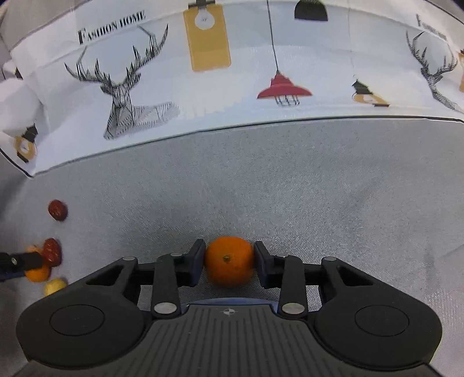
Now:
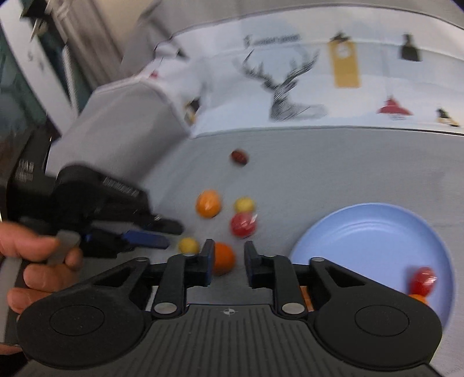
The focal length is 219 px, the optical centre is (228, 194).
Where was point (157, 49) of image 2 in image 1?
[3, 71]
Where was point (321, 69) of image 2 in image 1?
[175, 50]
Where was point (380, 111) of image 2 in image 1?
[261, 95]
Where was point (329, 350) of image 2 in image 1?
on the gripper
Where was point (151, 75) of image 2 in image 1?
out of view
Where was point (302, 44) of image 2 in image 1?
[150, 21]
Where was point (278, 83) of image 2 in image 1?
[118, 81]
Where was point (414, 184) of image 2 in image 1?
[315, 222]
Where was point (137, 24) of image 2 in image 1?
out of view
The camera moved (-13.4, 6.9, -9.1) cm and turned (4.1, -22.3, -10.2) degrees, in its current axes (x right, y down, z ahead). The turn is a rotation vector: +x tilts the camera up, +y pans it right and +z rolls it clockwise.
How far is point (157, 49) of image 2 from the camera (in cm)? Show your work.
Match in image 1: (3, 71)
Lens distortion: too large to triangulate
Estimated depth ≈ 49.6 cm
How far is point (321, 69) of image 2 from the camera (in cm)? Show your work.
Match in image 1: (175, 50)
Lens distortion: too large to triangulate
Estimated depth ≈ 38.8 cm
